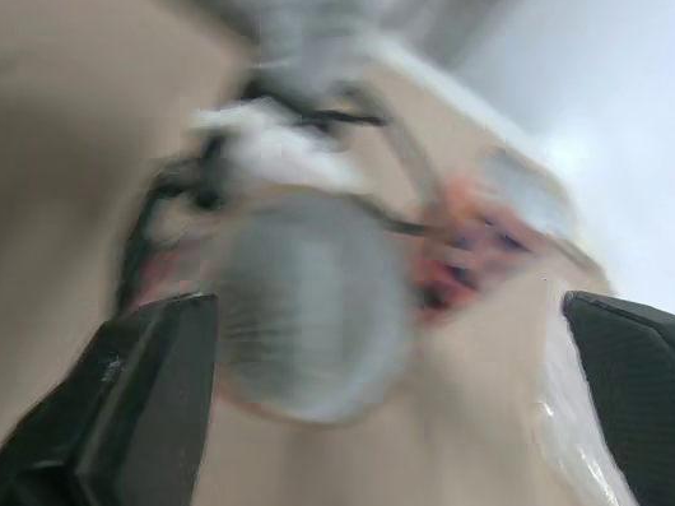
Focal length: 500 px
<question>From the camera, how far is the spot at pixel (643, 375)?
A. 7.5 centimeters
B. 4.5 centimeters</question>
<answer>A</answer>
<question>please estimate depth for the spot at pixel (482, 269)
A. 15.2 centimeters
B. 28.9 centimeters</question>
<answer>B</answer>
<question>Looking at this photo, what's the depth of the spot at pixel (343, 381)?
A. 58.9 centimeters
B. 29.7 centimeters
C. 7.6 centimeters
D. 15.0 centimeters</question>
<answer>D</answer>
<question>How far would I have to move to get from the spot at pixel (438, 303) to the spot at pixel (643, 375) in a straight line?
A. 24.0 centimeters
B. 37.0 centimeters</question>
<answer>A</answer>
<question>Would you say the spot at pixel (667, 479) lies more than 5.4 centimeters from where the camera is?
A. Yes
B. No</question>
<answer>A</answer>
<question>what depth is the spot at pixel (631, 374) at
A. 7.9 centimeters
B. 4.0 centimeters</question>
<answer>A</answer>
